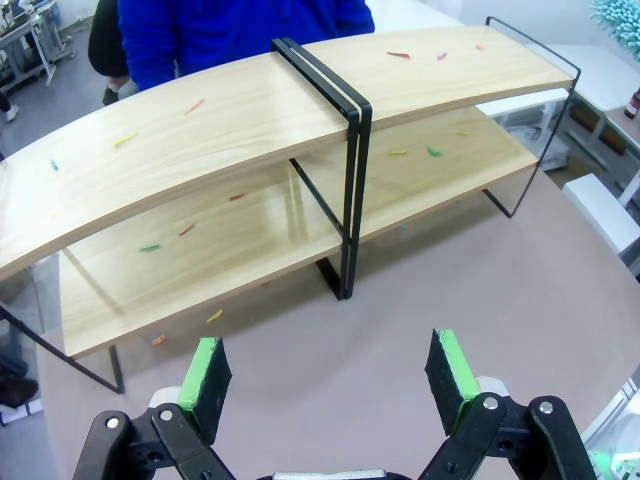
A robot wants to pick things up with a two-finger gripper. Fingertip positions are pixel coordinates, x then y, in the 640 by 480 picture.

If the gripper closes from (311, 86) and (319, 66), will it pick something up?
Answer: No

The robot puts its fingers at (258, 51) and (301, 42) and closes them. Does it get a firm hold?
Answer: No

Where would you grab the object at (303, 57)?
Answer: [[289, 88], [350, 74]]

